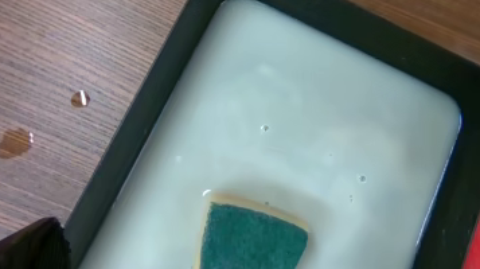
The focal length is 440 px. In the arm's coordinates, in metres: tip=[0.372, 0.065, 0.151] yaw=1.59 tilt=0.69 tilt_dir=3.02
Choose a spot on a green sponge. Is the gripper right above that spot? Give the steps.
Green sponge: at (254, 238)
Where the gripper would land: (251, 207)
Gap right in the picture ~ 0.003 m
Gap up in the picture ~ -0.016 m
Picture right, in the arm's axes = (cos(yaw), sin(yaw)) = (cos(1.59), sin(1.59)) = (-0.019, 1.000)
Picture up, in the arm's axes = (-sin(yaw), cos(yaw)) = (-1.000, -0.019)
Move = gap right * picture right + gap up * picture up = 0.003 * (-0.019, 1.000) + (-0.016) * (-1.000, -0.019) = (0.016, 0.003) m
New position = tip + move = (0.372, 0.065) + (0.016, 0.003) = (0.388, 0.068) m
Length of the move = sqrt(0.016**2 + 0.003**2) = 0.016 m
Lined up (within 0.02 m)? 0.016 < 0.02, so yes
